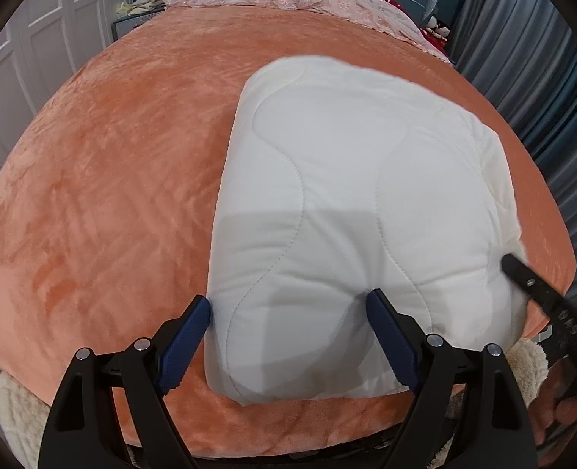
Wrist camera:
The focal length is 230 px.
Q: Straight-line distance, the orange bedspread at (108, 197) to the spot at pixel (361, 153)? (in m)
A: 0.23 m.
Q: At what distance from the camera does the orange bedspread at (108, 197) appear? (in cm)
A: 18 cm.
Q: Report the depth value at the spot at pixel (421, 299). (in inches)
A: 4 in.
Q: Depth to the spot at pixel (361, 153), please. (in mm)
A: 134 mm.
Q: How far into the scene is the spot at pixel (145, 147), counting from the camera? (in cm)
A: 22 cm.
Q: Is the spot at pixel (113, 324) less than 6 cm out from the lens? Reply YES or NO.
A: NO.
